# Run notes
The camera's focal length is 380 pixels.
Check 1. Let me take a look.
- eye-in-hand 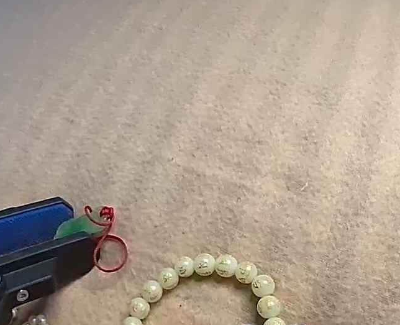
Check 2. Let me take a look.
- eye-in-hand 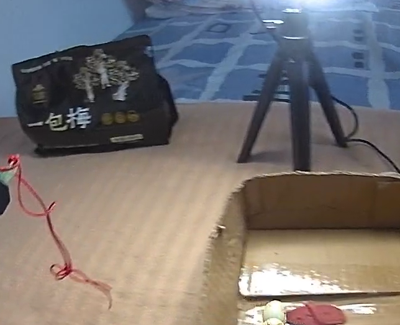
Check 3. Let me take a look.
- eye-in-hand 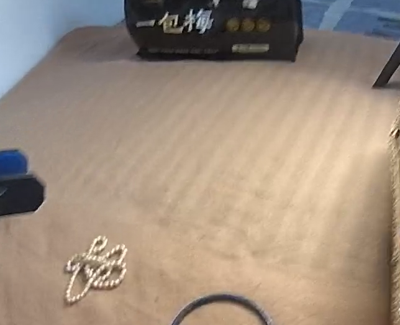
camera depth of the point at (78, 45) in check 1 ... 24.3 cm
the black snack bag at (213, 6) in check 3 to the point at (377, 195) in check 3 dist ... 32.7 cm
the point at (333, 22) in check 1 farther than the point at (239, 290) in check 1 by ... 6.3 cm
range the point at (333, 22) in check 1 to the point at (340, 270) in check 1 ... 13.4 cm
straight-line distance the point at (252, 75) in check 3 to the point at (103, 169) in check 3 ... 21.1 cm
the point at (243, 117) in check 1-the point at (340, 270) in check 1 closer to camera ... The point at (340, 270) in check 1
